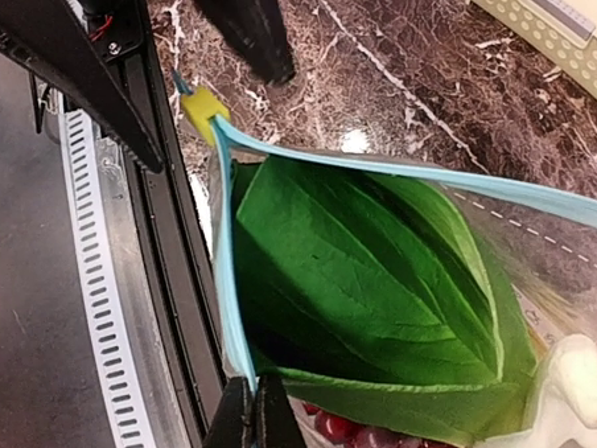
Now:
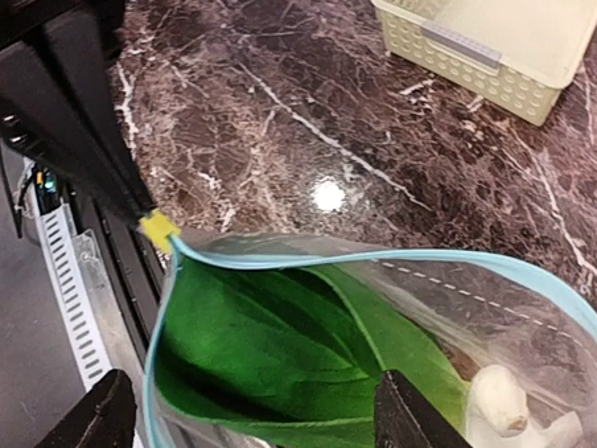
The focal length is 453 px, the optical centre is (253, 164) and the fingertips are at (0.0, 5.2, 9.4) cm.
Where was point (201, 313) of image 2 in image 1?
[279, 237]
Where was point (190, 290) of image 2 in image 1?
[269, 204]
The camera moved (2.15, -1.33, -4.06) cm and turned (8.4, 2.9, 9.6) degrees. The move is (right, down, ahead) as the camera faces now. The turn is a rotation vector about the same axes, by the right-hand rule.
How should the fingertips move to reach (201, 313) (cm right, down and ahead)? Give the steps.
Match in image 1: (279, 237)
Lens distortion: small
Without the rotation = (279, 237) rotated by (-8.4, -2.9, -9.6) degrees = (274, 303)
Shift in x = 274 - 201 = 73 px
Pixels from centre = 274 - 253 = 21 px
Depth = (focal length * move right - pixels from centre * move ahead) / shift = (453 * 2.15 - 21 * (-4.06)) / 73 = (973.95 - (-85.26)) / 73 = 1059.21 / 73 = 14.5 cm
Right of the camera ≈ -1.7 cm
Down from the camera ≈ 5.0 cm
Offset = (right, down, depth) - fingertips = (-1.7, 5.0, 14.5) - (0.0, 5.2, 9.4) = (-1.7, -0.2, 5.1) cm
Between the fingers? no
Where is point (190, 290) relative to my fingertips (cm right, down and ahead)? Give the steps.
Match in image 1: (269, 204)
Lens distortion: small
Without the rotation = (269, 204) rotated by (-8.4, -2.9, -9.6) degrees = (258, 271)
Shift in x = 258 - 190 = 68 px
Pixels from centre = 258 - 253 = 5 px
Depth = (focal length * move right - pixels from centre * move ahead) / shift = (453 * 2.15 - 5 * (-4.06)) / 68 = (973.95 - (-20.3)) / 68 = 994.25 / 68 = 14.6 cm
Right of the camera ≈ -2.1 cm
Down from the camera ≈ 4.2 cm
Offset = (right, down, depth) - fingertips = (-2.1, 4.2, 14.6) - (0.0, 5.2, 9.4) = (-2.1, -1.0, 5.2) cm
Between the fingers? no
